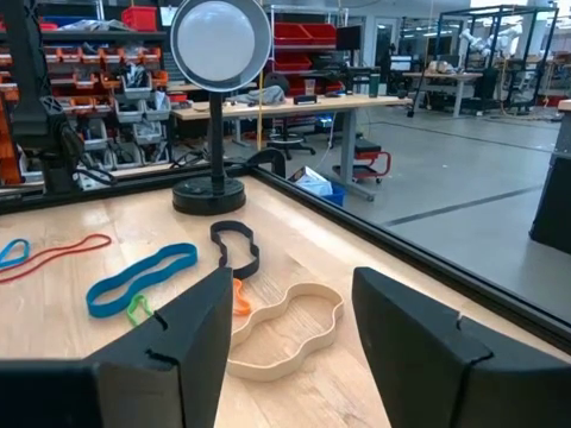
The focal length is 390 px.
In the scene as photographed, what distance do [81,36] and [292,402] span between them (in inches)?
84.50

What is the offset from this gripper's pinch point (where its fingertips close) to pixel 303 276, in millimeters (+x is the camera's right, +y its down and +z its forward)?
(18, 52, 332)

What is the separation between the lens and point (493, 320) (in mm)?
376

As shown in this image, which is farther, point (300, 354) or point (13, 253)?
point (13, 253)

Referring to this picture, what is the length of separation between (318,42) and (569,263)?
134.31 inches

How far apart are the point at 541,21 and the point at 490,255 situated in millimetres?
4363

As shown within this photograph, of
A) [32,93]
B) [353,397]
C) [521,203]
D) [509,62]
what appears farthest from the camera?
[509,62]

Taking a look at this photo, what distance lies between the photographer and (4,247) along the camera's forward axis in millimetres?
496

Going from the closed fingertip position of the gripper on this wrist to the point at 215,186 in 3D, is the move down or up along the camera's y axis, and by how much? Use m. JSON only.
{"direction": "up", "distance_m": 0.067}

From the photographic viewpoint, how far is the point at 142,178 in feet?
2.43

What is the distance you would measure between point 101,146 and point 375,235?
200.4 centimetres

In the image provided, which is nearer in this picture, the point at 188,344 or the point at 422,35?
the point at 188,344

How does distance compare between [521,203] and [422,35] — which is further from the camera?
[422,35]

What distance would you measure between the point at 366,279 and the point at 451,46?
596.7 centimetres

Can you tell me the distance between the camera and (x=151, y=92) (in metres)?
2.08

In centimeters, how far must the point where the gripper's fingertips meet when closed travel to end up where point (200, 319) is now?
4.2

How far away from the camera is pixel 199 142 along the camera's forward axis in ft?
9.30

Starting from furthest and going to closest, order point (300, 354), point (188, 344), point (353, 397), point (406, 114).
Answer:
point (406, 114) → point (300, 354) → point (353, 397) → point (188, 344)

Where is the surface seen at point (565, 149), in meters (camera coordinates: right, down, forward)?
(1.554, -0.361, 2.280)

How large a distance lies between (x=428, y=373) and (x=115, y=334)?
0.34 meters

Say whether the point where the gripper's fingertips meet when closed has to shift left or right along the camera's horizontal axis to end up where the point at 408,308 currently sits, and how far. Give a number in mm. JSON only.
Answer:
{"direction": "right", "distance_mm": 23}

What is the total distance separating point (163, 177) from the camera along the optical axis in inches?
29.24

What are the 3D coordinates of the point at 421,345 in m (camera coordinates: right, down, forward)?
(0.025, 0.024, 0.073)

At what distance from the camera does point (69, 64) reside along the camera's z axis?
1935mm

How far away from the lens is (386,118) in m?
5.71

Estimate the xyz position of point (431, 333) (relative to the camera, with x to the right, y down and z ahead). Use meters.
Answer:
(0.026, 0.021, 0.071)

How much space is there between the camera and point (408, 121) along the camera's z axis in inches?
217.34
